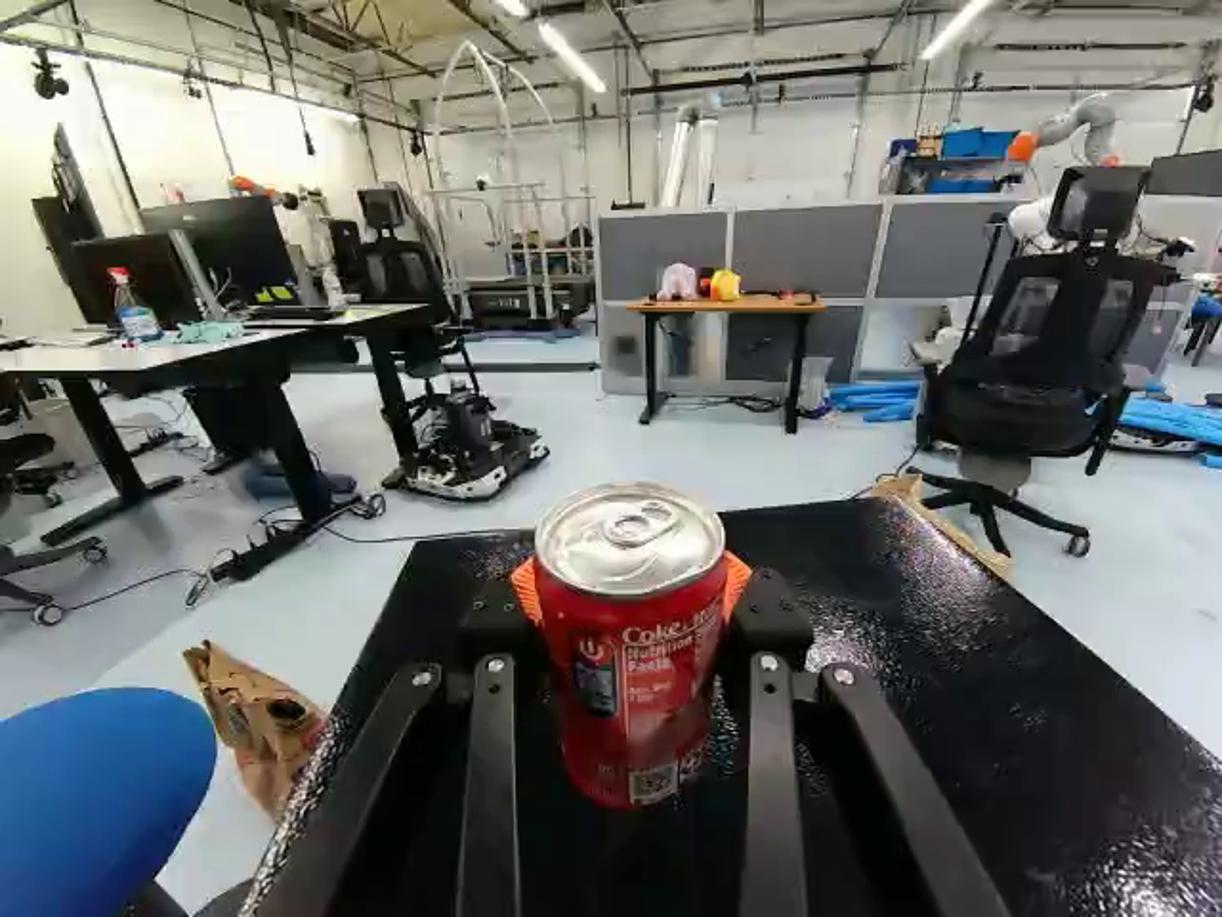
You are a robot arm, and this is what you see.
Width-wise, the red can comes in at 5 centimetres.
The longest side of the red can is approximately 11 centimetres.
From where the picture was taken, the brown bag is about 84 centimetres away.
